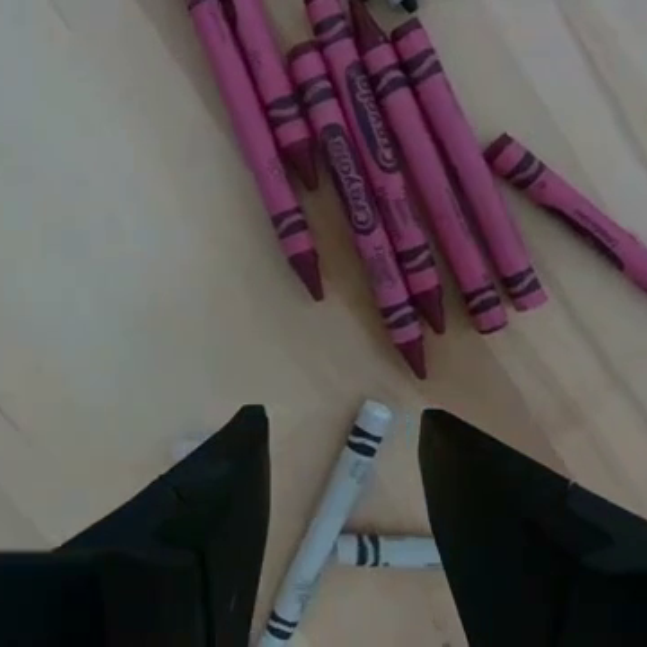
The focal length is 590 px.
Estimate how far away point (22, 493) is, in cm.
17.0
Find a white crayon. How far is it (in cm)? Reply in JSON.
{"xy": [372, 423], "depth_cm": 16.3}
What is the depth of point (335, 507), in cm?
16.7
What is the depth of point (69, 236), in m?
0.159
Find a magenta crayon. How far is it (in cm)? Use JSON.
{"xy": [310, 69], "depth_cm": 14.6}
